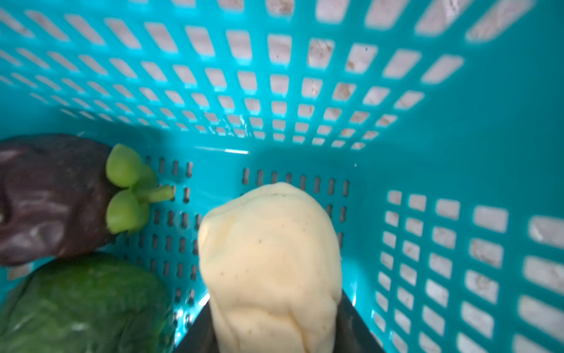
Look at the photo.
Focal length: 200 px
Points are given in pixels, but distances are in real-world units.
How far off is pixel x=274, y=203 from pixel x=70, y=323?
About 3.6 inches.
Not the pixel distance, the real one: how far is pixel x=297, y=262 from pixel x=183, y=94?
About 3.0 inches.
How much is the distance from pixel x=145, y=91 to pixel x=191, y=256?
About 3.6 inches.
